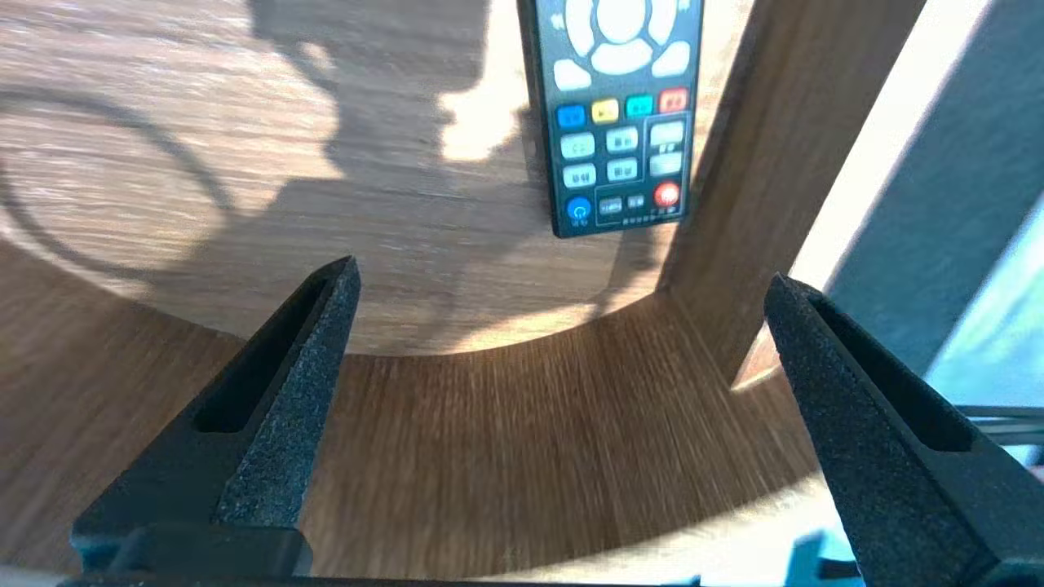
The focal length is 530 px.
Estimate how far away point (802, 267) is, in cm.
15.8
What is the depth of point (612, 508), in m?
0.159
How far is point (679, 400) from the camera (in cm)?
18.1
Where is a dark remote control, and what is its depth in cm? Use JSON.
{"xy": [620, 122], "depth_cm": 17.3}
